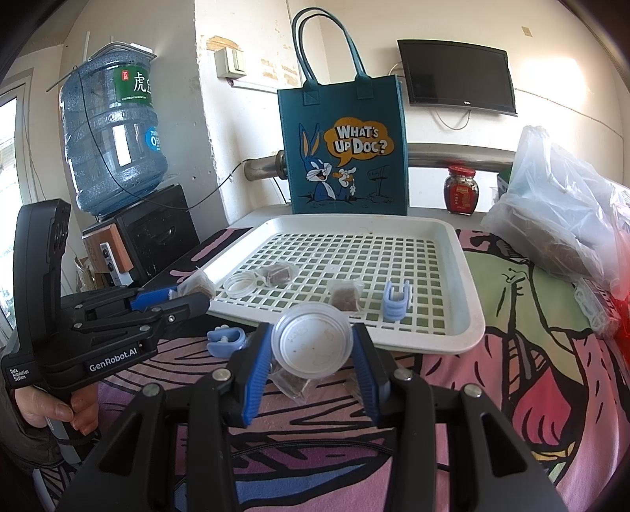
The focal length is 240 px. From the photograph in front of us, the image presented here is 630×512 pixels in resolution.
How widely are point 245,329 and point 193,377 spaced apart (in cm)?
7.1

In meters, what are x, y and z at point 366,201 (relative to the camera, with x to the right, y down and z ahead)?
(0.112, -0.133, 0.477)

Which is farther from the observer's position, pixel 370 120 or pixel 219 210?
pixel 219 210

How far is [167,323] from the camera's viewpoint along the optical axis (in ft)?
0.458

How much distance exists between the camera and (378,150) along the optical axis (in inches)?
16.55

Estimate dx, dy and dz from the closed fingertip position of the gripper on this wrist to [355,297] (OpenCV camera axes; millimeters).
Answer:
(41, -7, 98)

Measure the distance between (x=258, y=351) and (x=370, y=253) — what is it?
25.3 cm

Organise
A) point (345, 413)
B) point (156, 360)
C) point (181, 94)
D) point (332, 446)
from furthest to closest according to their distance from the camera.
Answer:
1. point (181, 94)
2. point (156, 360)
3. point (345, 413)
4. point (332, 446)

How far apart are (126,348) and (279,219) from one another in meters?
0.356

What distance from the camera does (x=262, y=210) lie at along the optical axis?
626 mm

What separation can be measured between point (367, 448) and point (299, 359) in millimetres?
82

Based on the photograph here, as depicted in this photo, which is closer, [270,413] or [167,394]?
[167,394]

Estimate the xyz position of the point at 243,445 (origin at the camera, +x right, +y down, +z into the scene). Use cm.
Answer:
(-4.8, 12.6, 13.0)

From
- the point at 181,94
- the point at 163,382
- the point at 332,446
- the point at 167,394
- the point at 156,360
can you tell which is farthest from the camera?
the point at 181,94

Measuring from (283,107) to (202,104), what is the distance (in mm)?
210

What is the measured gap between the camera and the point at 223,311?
0.681 feet

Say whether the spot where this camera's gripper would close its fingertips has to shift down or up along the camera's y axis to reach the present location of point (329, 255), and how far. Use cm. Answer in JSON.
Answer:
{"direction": "up", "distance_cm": 5.0}

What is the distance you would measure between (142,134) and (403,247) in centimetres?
57.3

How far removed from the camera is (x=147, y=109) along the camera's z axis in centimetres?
36.4

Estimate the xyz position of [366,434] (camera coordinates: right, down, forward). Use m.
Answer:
(0.037, 0.112, 0.130)

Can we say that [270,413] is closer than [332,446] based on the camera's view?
No

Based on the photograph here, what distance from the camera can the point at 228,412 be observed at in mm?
64

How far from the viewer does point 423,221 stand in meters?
0.336

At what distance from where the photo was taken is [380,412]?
2.58 inches

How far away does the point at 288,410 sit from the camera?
155mm

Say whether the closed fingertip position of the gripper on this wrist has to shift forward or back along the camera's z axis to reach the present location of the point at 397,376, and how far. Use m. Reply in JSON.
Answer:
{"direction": "back", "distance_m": 0.054}

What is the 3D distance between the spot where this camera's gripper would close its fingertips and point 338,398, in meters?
0.071
